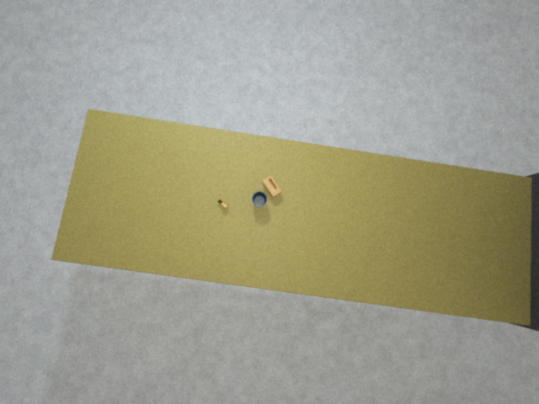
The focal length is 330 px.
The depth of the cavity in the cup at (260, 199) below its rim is 1.6 inches.
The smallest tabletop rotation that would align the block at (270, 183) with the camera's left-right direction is 56 degrees.
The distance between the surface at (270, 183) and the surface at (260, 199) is 2.4 inches.
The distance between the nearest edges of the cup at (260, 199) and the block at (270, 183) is 0.8 inches.
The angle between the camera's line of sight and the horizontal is 81 degrees.
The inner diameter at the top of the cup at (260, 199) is 1.8 inches.
